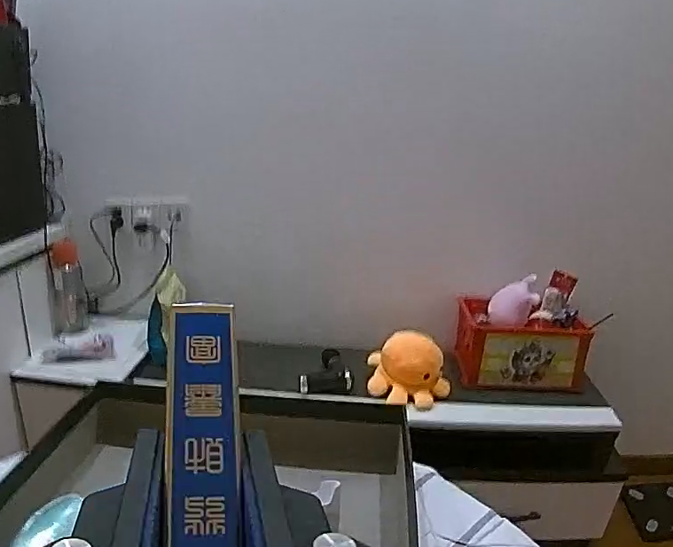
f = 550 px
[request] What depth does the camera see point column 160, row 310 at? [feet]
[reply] I'd say 4.2 ft.
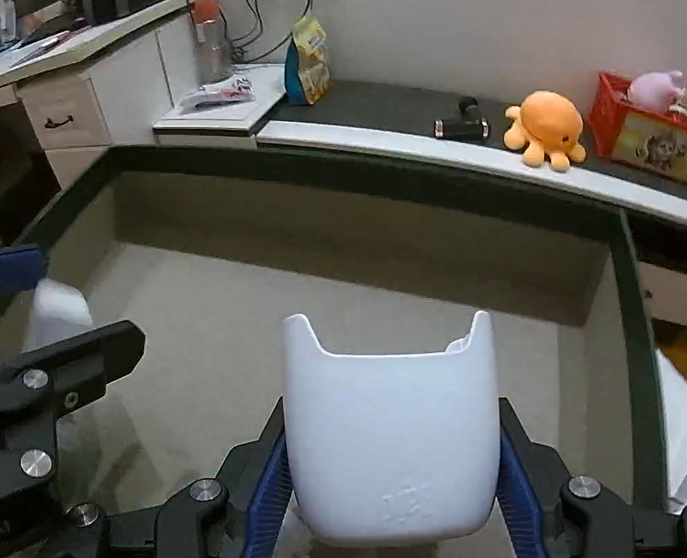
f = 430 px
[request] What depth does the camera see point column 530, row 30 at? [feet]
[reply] I'd say 2.9 ft.
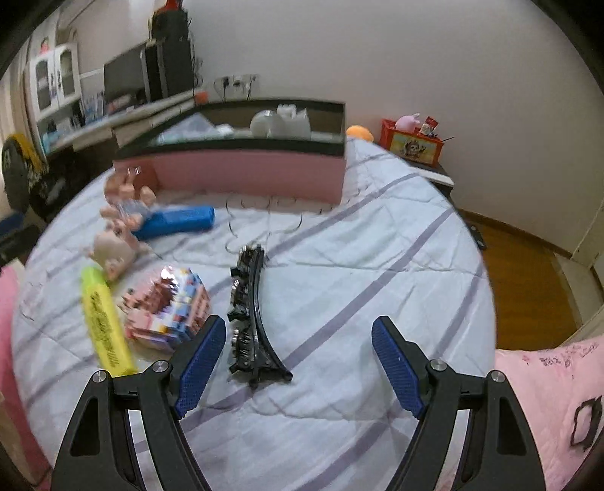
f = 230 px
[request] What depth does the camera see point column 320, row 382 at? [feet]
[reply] I'd say 0.3 ft.
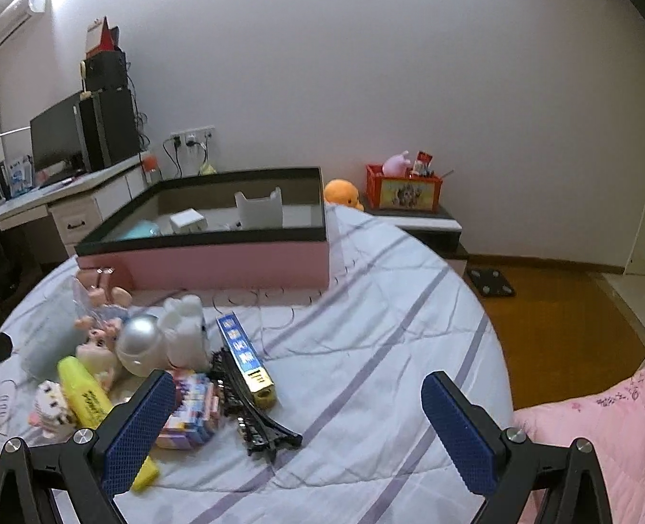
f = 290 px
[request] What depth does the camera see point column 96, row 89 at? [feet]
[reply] I'd say 2.8 ft.
